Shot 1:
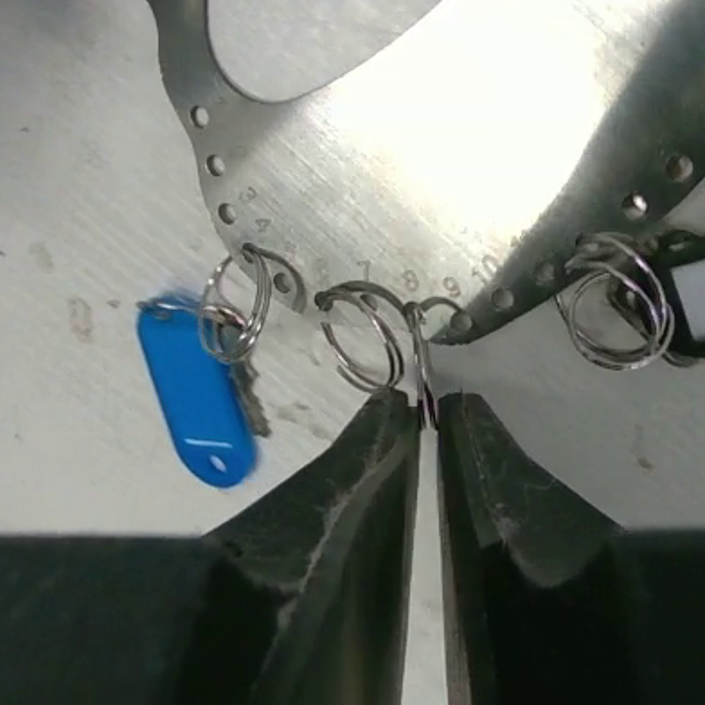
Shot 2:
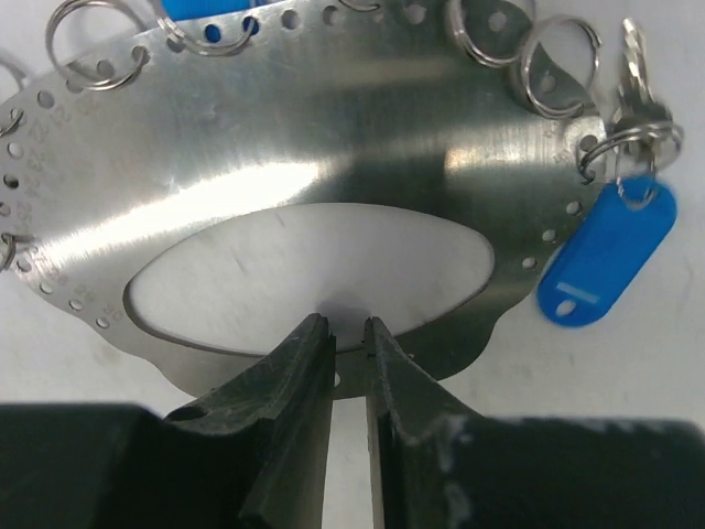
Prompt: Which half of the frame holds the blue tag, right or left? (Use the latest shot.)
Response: Right.

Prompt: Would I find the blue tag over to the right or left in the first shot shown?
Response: Left.

